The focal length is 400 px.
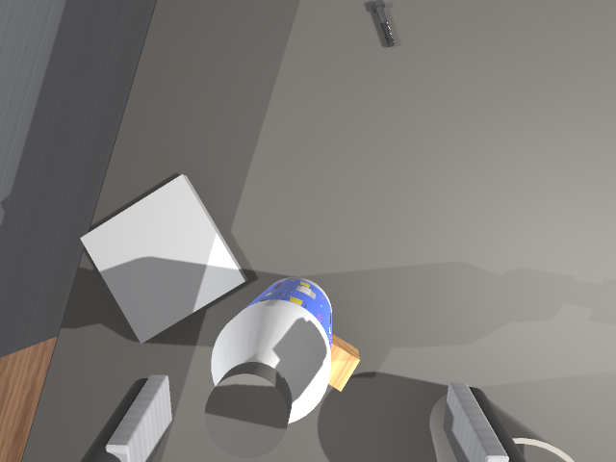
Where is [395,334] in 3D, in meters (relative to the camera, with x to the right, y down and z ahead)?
(0.067, 0.080, 0.309)

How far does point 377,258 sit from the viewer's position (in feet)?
1.018

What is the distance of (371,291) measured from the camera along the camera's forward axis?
0.311 metres

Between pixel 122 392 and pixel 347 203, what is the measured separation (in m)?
0.237

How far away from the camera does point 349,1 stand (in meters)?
0.311

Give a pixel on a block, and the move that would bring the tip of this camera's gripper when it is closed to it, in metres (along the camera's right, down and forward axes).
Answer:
(342, 362), offset (0.025, 0.037, 0.152)

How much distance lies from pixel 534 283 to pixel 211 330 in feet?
0.826

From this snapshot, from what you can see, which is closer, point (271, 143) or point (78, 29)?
point (271, 143)

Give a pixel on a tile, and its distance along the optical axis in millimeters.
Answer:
(164,258), 312 millimeters

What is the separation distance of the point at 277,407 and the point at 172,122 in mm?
253

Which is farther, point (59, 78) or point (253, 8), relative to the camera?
point (59, 78)

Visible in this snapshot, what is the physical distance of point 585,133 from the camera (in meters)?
0.300

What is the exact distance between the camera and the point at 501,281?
0.304m

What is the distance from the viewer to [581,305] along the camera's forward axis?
300 mm

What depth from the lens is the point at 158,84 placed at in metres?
0.322

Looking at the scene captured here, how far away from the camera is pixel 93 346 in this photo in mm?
326

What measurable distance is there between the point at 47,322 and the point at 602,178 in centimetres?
97.0

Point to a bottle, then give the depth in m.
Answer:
(269, 346), 0.169 m

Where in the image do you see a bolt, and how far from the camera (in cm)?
[383,21], 30.2 cm

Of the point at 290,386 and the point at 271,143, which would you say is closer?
the point at 290,386

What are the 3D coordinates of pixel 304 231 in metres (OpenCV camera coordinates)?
(-0.003, 0.000, 0.314)
